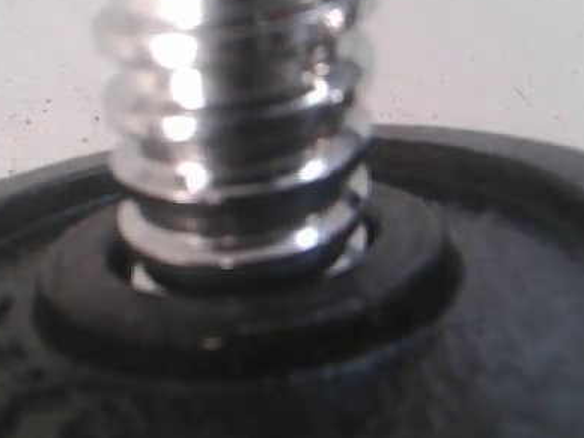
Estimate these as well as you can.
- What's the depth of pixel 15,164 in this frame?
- Around 19.6 centimeters.
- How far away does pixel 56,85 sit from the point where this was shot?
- Looks like 19.8 centimeters.
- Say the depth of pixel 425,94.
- Roughly 21.4 centimeters.
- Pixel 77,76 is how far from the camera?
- Somewhere near 19.9 centimeters.
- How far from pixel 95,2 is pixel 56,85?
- Somewhere around 2.6 centimeters.
